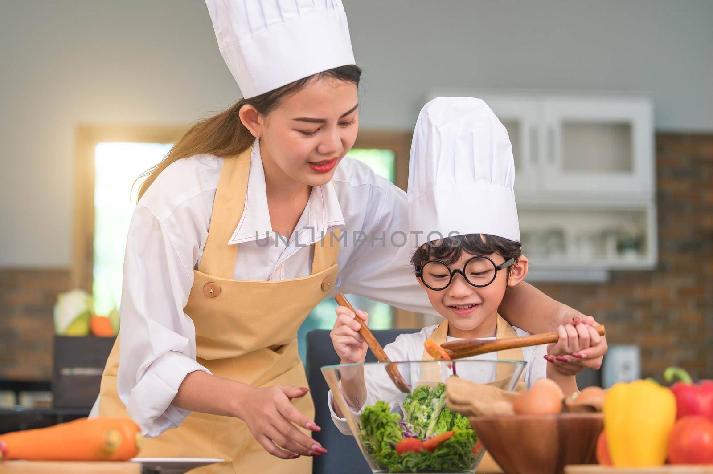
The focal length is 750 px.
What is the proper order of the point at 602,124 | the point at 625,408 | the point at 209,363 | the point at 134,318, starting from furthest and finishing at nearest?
the point at 602,124 → the point at 209,363 → the point at 134,318 → the point at 625,408

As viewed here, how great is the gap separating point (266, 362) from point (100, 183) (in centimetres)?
351

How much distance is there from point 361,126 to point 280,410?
3.87 meters

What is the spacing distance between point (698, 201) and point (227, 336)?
419 cm

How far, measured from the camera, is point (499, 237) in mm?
1250

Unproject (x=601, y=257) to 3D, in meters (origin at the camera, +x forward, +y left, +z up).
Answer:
(4.46, -1.47, -0.12)

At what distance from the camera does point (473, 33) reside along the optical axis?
15.6ft

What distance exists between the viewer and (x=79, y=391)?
7.14 ft

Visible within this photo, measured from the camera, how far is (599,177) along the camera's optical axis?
172 inches

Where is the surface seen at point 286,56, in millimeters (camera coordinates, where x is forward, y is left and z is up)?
(1186, 111, 287)

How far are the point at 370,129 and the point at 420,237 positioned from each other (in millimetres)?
3460

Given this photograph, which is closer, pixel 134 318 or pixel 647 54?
pixel 134 318

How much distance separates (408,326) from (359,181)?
3126 millimetres

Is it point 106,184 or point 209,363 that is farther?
point 106,184

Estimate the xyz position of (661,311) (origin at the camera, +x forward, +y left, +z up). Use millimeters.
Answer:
(4707, -1924, -472)

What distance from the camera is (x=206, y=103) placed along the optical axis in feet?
15.1

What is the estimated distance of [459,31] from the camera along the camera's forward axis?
187 inches

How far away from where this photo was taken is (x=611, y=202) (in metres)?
4.37

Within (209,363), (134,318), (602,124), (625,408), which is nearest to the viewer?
(625,408)

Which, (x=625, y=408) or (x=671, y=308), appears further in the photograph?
(x=671, y=308)

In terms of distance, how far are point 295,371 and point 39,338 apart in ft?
11.4

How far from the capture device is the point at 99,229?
4.57m

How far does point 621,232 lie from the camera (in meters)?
4.45
